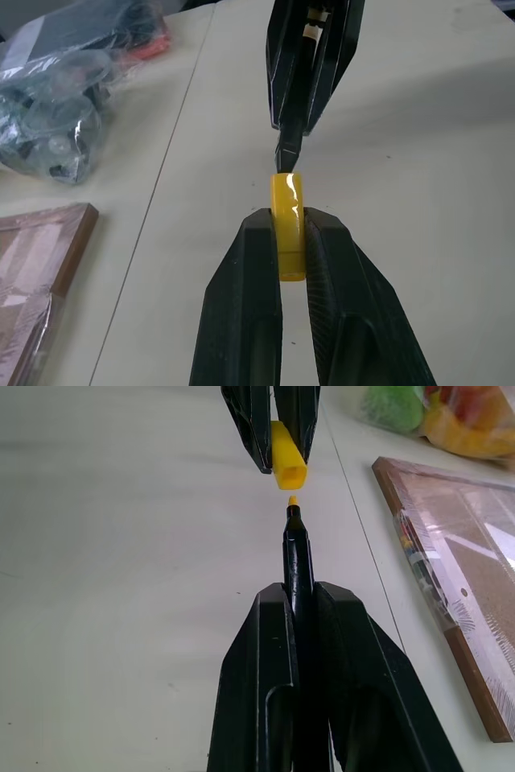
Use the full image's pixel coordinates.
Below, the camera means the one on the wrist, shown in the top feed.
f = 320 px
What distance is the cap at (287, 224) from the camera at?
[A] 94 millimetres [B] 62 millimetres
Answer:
[A] 94 millimetres
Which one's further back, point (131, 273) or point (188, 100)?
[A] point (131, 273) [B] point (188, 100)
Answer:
[B] point (188, 100)
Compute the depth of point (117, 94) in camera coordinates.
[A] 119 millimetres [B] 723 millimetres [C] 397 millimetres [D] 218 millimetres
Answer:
[C] 397 millimetres
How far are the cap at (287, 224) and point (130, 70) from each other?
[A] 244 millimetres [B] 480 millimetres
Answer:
[B] 480 millimetres
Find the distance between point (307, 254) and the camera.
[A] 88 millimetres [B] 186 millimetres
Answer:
[A] 88 millimetres
